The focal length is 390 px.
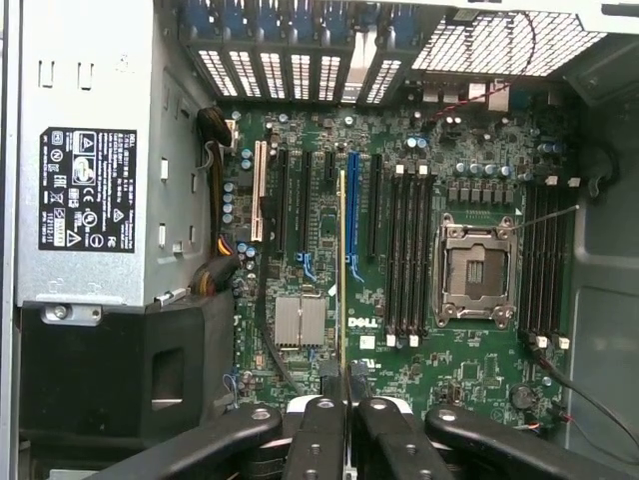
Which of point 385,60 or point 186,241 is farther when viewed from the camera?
point 186,241

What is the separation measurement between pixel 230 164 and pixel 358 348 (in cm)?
20.3

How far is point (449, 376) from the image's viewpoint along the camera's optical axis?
0.362m

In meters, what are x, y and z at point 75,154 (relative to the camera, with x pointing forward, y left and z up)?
(0.204, 0.127, 0.047)

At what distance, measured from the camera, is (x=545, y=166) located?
0.359 meters

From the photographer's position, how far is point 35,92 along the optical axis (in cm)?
20.3

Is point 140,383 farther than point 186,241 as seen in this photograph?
No

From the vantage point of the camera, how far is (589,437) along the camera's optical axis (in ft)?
1.105

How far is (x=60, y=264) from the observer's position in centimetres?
20.6

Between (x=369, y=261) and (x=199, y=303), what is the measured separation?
0.542ft

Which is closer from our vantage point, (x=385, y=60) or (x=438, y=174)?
(x=385, y=60)

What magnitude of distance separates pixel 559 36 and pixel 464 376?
0.922ft

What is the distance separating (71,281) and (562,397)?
41.2cm

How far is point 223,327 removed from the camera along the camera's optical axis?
28.9cm

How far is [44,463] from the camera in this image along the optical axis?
21.4 centimetres

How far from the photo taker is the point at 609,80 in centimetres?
28.0

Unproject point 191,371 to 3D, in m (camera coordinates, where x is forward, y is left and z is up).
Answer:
(0.231, 0.075, -0.075)

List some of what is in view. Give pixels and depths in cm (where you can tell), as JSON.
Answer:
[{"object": "motherboard", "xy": [399, 355], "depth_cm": 36.0}, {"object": "ram", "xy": [342, 260]}]
